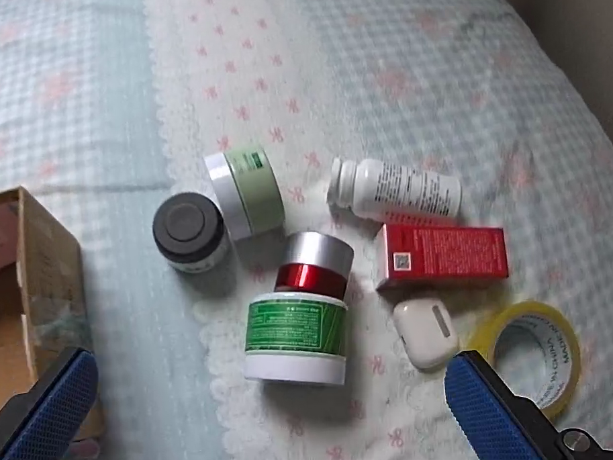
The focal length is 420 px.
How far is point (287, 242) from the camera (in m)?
0.300
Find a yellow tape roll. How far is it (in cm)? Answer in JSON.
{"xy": [527, 354], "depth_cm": 29.3}
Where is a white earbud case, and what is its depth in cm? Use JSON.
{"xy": [423, 333], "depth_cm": 29.2}
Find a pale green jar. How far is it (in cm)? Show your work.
Pixel: (248, 192)
Edge pixels: (230, 150), (259, 235)
Size in the image = sqrt((259 - 230)^2 + (235 - 150)^2) = 90 px
True size ≈ 6.6 cm
Distance from the camera = focal length * true size / size in the image = 420 * 6.6 / 90 = 30.8 cm
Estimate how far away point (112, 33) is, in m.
0.415
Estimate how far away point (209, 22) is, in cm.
41.9
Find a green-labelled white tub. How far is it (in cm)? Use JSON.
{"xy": [294, 339], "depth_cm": 24.6}
